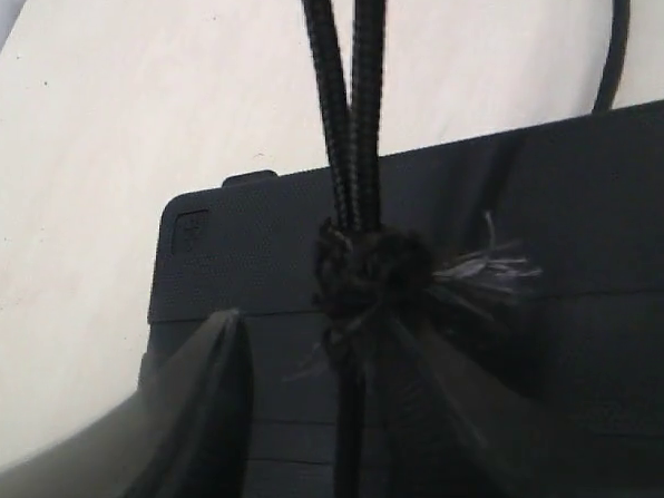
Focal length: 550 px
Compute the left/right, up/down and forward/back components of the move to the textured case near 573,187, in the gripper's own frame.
The gripper should go 79 millimeters to the right, 25 millimeters up and 59 millimeters forward.
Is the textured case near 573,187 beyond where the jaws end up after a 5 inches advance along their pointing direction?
Nope
